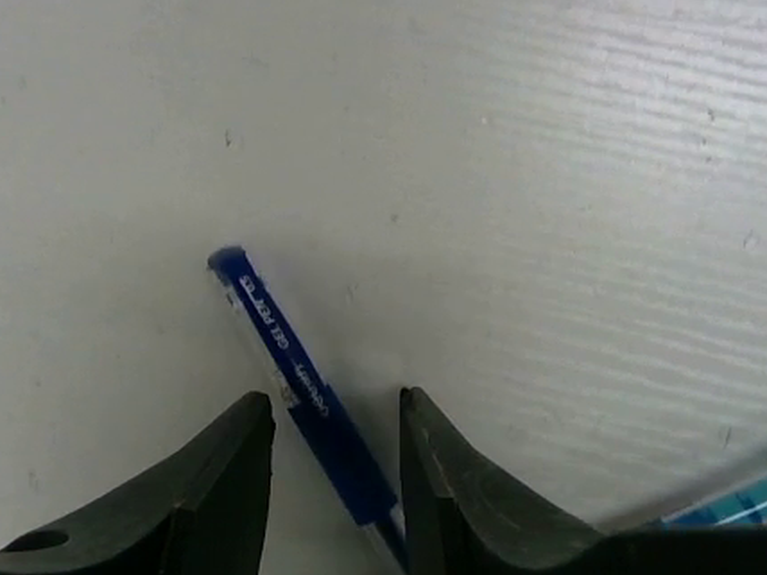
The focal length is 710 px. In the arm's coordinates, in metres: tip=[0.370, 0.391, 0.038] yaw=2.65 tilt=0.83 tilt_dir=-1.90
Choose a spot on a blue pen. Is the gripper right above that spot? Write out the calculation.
Blue pen: pixel (314, 407)
Where the gripper would land: (336, 404)
Error right in the picture ≈ -0.004 m
Error up in the picture ≈ 0.000 m
Picture right, in the arm's axes = (cos(yaw), sin(yaw)) = (cos(2.65), sin(2.65)) = (-0.882, 0.472)
Picture up, in the arm's axes = (-sin(yaw), cos(yaw)) = (-0.472, -0.882)
Move = error right × picture right + error up × picture up = -0.004 × (-0.882, 0.472) + 0.000 × (-0.472, -0.882) = (0.004, -0.002) m
Goal = tip + move = (0.370, 0.391) + (0.004, -0.002) = (0.374, 0.389) m
Length of the move = √(0.004² + (-0.002)²) = 0.004 m
Lined up (within 0.02 m)? 0.004 < 0.02, so yes
